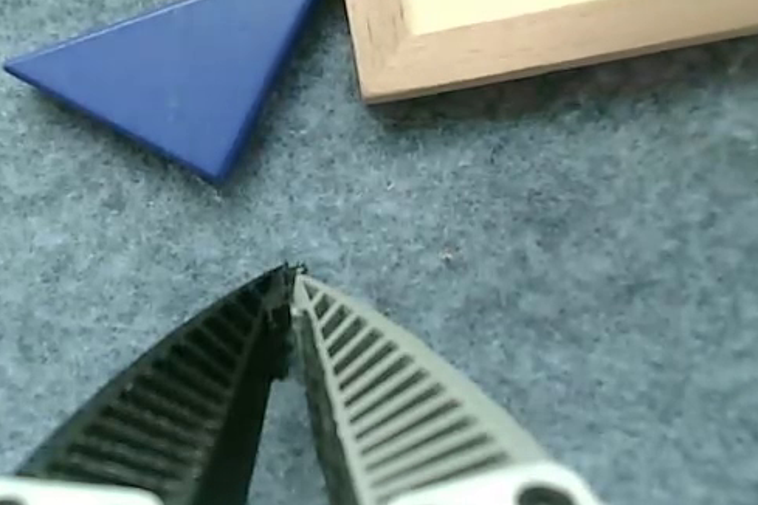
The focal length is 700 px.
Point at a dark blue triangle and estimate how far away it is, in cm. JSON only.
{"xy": [180, 75], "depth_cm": 12.8}
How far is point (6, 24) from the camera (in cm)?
14.2
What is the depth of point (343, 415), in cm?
9.1
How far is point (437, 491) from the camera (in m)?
0.07
